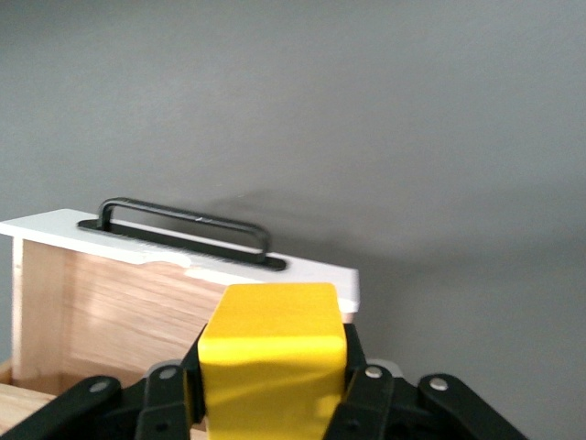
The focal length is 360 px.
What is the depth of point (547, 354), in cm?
45.8
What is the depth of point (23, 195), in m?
0.494
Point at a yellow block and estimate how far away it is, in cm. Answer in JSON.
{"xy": [271, 347], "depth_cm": 12.0}
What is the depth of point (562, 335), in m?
0.449
